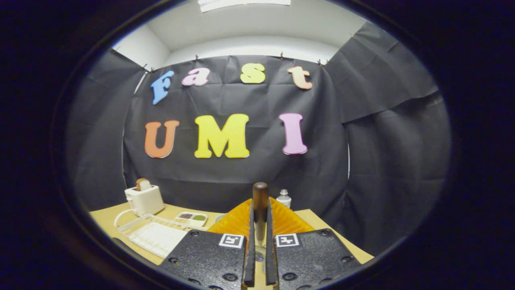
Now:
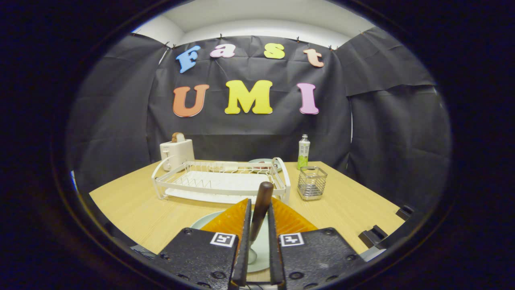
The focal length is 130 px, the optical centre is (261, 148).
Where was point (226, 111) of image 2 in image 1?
[196, 154]
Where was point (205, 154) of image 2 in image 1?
[177, 201]
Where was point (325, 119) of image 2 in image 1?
[316, 156]
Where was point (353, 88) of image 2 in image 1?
[349, 112]
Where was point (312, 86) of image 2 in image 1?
[298, 116]
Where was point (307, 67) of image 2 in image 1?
[293, 91]
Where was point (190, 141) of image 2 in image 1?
[156, 188]
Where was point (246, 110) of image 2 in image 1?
[218, 154]
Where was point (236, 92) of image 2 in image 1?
[206, 130]
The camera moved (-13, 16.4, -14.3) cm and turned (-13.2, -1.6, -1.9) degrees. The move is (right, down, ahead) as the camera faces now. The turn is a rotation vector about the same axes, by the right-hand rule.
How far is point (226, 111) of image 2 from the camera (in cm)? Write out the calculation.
Match in image 1: (196, 154)
Lens distortion: too large to triangulate
Depth ≈ 86.5 cm
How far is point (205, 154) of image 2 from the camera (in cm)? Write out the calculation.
Match in image 1: (177, 201)
Lens distortion: too large to triangulate
Depth ≈ 89.6 cm
